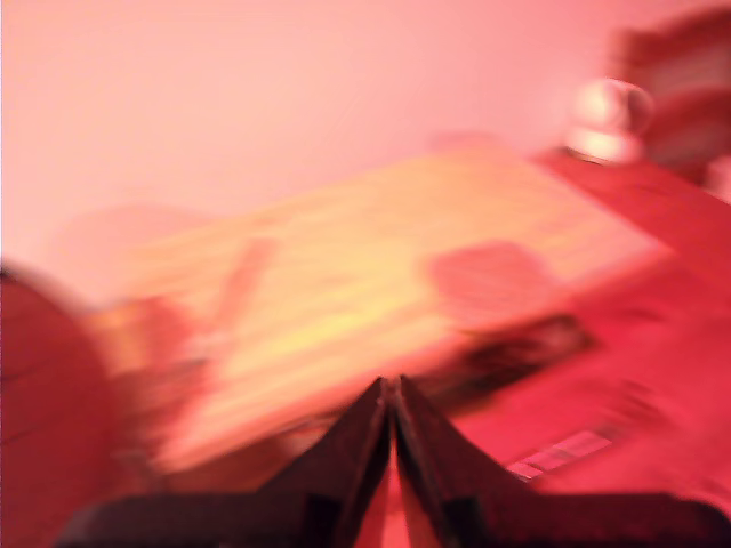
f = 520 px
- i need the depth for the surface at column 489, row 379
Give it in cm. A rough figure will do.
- 53 cm, roughly.
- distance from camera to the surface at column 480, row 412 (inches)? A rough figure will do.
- The camera is 21 in from the surface at column 480, row 412.
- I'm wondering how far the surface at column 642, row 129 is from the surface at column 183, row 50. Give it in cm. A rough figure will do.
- Looks like 77 cm.
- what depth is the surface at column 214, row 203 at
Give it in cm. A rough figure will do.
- Estimated at 70 cm.
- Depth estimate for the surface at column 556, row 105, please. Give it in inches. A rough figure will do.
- 34 in.
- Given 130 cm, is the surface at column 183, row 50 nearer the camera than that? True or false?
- True.
